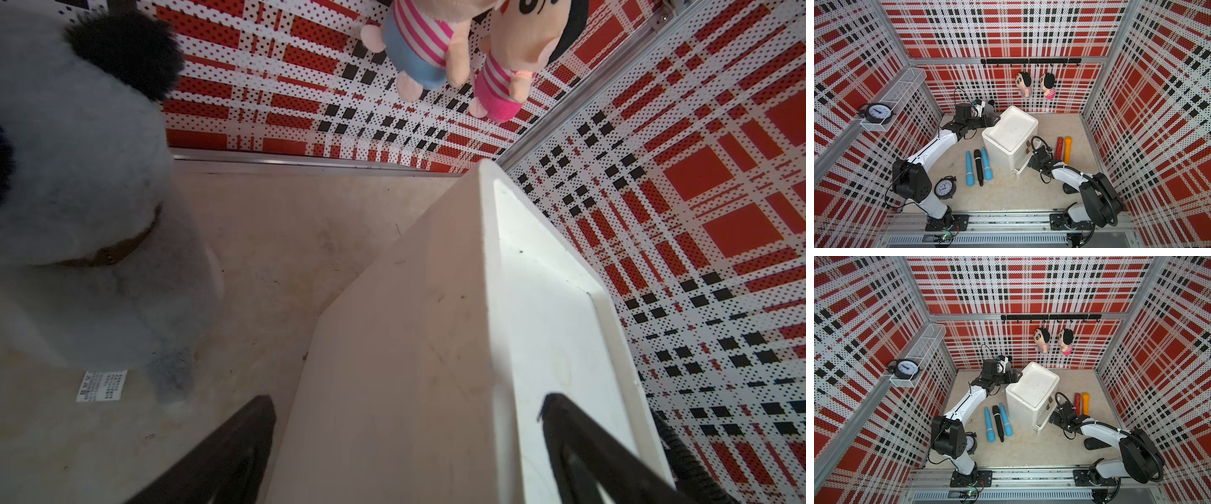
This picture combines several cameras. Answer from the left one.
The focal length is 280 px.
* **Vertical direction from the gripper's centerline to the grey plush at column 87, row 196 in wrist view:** up
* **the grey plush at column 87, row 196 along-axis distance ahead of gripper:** 7.2 cm
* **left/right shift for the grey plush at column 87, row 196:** left 15.7 cm
